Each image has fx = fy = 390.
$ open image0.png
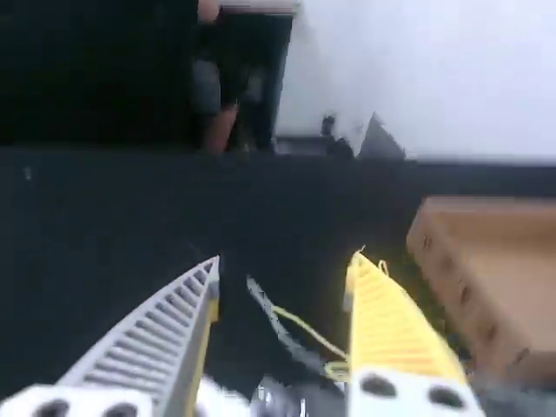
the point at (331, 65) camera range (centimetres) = 184
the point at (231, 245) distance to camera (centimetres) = 38
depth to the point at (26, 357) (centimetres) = 27
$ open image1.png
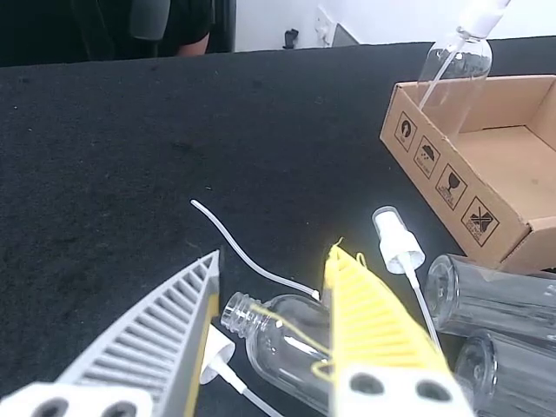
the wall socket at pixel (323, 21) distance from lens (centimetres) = 162
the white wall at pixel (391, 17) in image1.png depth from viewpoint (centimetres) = 119
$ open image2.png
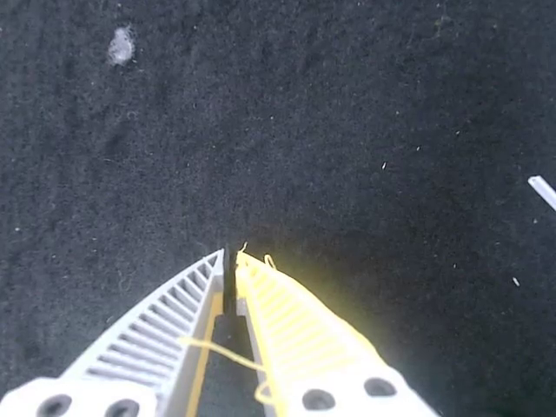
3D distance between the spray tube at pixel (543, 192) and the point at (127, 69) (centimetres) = 16
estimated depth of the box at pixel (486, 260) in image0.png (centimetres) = 41
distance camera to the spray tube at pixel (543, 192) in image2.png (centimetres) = 14
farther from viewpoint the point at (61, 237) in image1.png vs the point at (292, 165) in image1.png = point at (292, 165) in image1.png
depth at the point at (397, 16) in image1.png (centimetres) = 116
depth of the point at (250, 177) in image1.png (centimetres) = 31
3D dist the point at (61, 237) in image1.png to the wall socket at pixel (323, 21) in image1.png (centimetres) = 161
